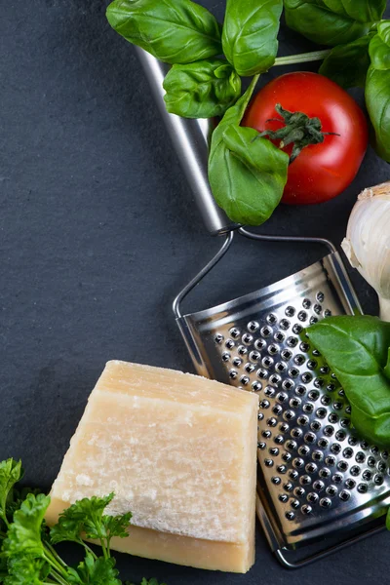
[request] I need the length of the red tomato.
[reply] ~67 millimeters
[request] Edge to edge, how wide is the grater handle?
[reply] ~18 millimeters
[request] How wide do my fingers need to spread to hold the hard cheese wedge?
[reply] ~120 millimeters
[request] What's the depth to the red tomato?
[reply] ~598 millimeters
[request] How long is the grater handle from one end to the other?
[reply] ~109 millimeters
